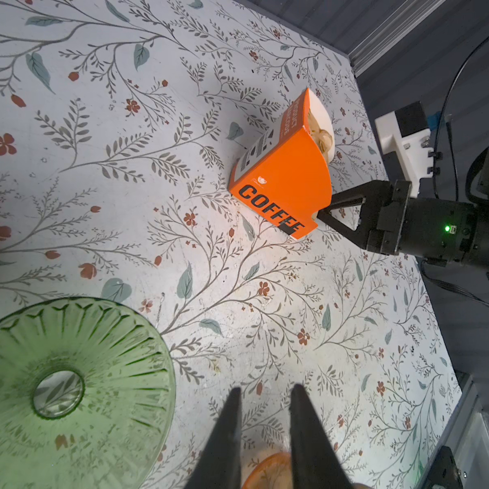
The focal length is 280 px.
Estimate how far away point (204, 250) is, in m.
0.274
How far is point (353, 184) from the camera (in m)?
0.488
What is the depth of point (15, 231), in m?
0.187
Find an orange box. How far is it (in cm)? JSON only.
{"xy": [280, 179], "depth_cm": 27.5}
